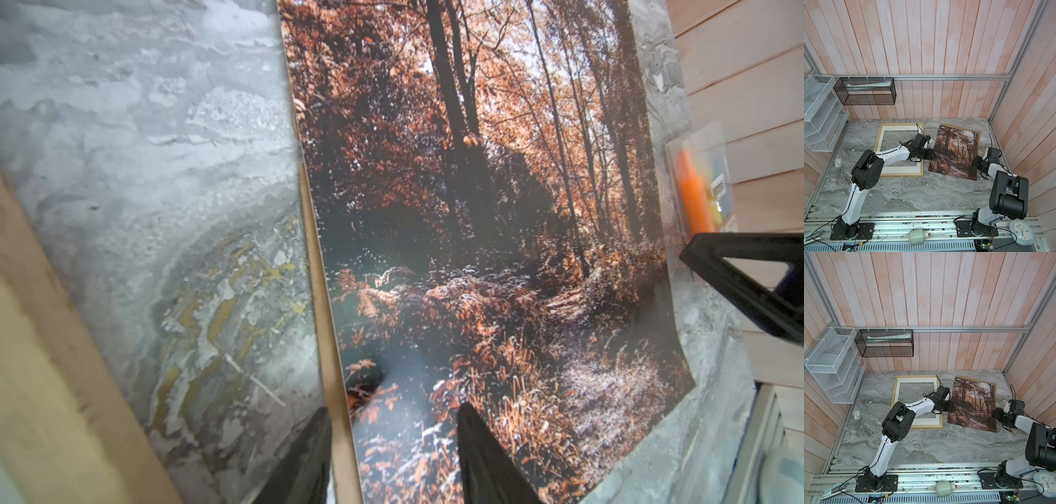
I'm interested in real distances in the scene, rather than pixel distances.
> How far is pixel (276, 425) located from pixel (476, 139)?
around 151 millimeters
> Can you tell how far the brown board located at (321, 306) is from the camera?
around 107 millimeters
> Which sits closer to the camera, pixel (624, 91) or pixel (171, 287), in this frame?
pixel (171, 287)
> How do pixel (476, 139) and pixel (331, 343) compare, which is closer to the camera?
pixel (331, 343)
